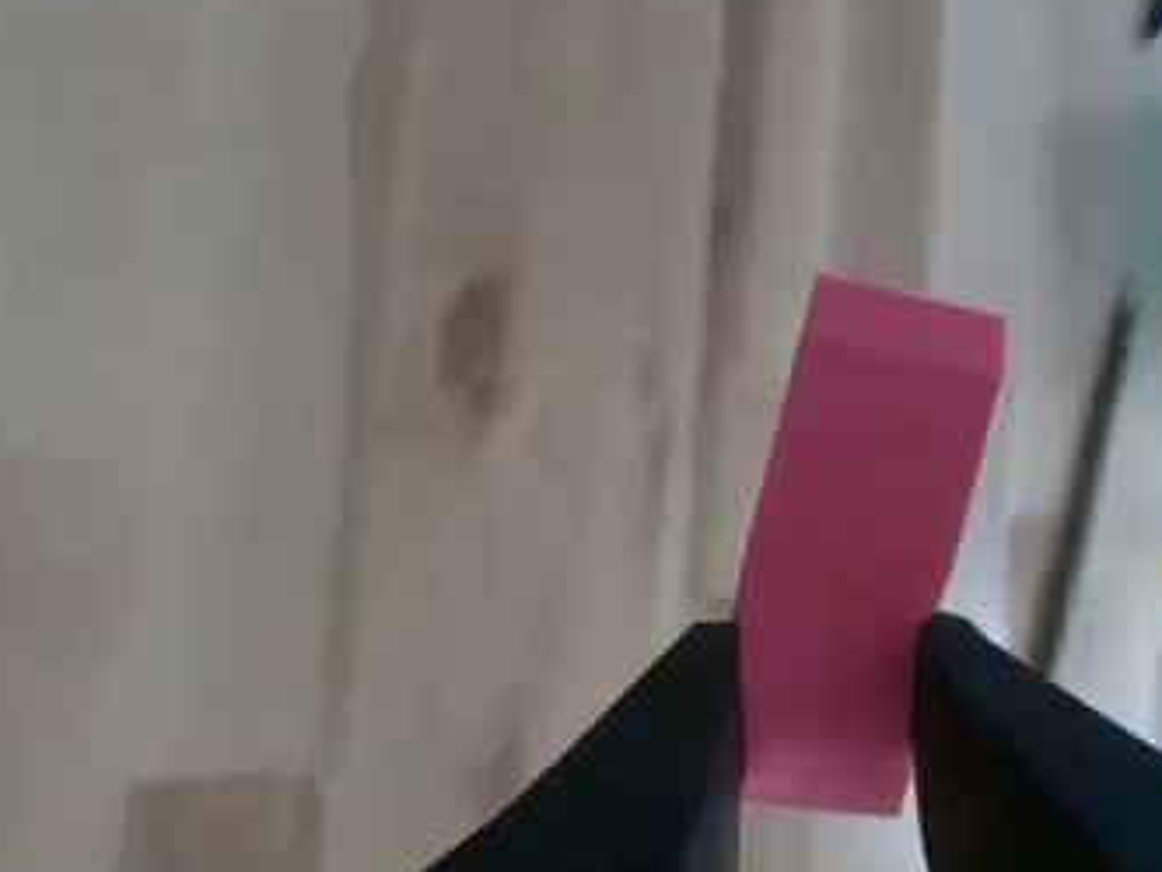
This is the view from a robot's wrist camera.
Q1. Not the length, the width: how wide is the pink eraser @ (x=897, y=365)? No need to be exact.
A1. Maybe 2 cm.

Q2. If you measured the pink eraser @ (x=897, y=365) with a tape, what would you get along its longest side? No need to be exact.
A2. My estimate is 5 cm.

